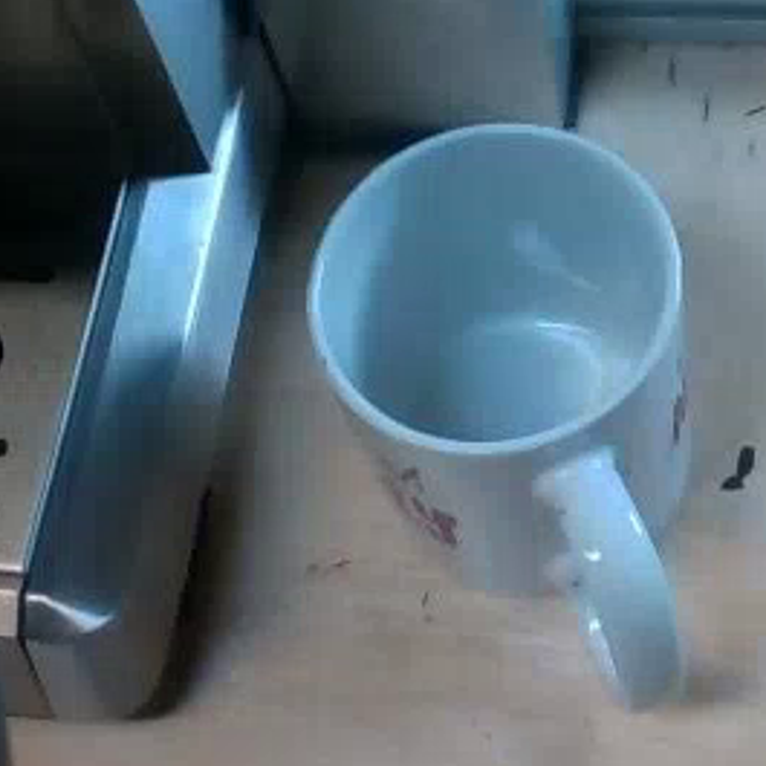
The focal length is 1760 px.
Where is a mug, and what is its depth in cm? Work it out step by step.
Position in the image: (492, 313)
Edges: (497, 125), (497, 588)
Size in the image = 588 − 125 = 463 px
Actual size ≈ 11.4 cm
Depth = focal length × actual size ÷ size in the image = 1760 × 11.4 ÷ 463 = 43.3 cm
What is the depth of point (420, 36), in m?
0.462
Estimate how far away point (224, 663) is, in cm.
44.8
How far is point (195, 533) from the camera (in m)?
0.443
